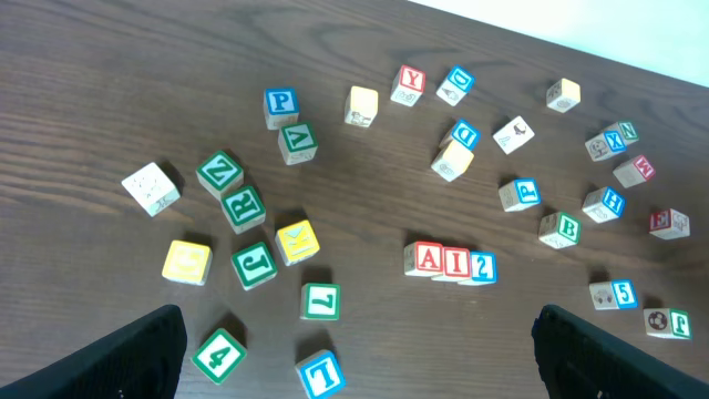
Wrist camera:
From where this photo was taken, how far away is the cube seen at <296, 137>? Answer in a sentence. The camera sees the cube seen at <296, 137> at a depth of 35.0 centimetres.
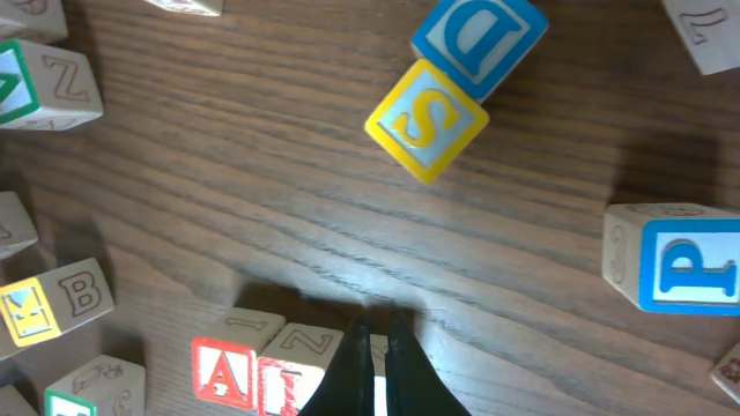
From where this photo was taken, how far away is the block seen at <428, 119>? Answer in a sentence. The camera sees the block seen at <428, 119> at a depth of 12.0 centimetres.
